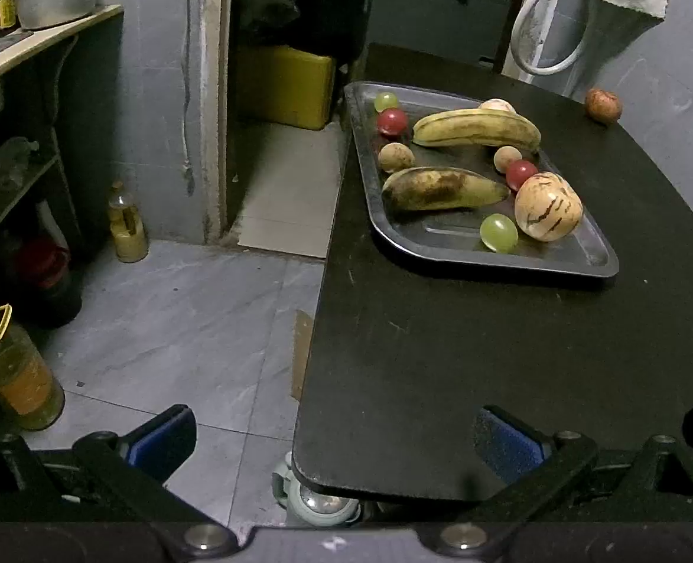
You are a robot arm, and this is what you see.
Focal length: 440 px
Prompt: What's the distance to the surface at (74, 55) from the camera position? I need it in inches.
Response: 34.9

Prompt: Depth difference? the surface at (237, 283) vs. the surface at (398, 493). I need it in inches.
Response: 43.1

Prompt: How far is the surface at (67, 101) from me, looking through this camera? I need it in inches.
Response: 38.4

Prompt: Now find how far the surface at (398, 493) is from the surface at (140, 241). I need it in inches.
Response: 49.6

